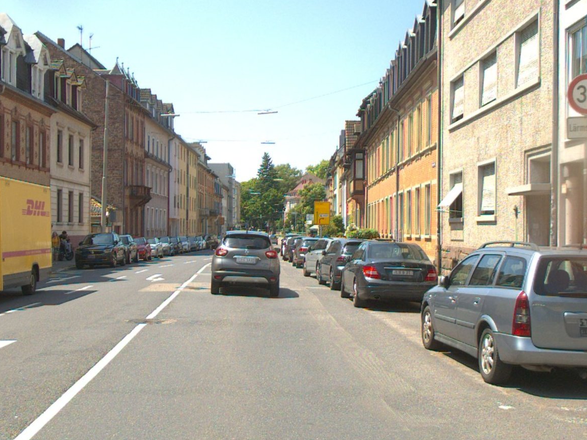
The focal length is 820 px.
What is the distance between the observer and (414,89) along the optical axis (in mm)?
35979

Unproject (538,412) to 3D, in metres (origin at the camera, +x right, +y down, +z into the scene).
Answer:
(2.16, 1.62, 7.31)

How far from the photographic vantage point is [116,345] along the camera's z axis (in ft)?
35.7

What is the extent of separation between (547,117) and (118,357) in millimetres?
12479

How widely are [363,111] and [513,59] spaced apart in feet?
148

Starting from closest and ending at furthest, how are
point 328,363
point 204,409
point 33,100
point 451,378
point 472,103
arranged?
1. point 204,409
2. point 451,378
3. point 328,363
4. point 472,103
5. point 33,100

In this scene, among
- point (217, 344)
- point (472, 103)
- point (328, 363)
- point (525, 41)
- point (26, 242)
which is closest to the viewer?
point (328, 363)

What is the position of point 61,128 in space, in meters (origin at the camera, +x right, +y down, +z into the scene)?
(-13.32, -5.05, 46.47)

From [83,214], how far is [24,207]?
108ft

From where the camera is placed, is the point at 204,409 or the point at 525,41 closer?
the point at 204,409

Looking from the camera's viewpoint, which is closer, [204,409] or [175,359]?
[204,409]

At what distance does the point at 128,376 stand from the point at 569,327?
15.0 feet

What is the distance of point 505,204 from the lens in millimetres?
21859

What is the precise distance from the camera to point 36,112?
41486 millimetres

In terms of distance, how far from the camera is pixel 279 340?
1171cm

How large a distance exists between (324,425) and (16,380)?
11.4 ft

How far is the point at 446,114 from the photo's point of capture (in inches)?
1130

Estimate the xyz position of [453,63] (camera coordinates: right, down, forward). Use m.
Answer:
(5.36, -5.02, 27.89)

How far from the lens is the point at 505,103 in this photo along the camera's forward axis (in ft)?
71.9

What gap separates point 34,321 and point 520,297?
29.0 ft

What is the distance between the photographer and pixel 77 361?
946cm

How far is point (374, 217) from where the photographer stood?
180 ft

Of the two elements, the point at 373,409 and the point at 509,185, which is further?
the point at 509,185
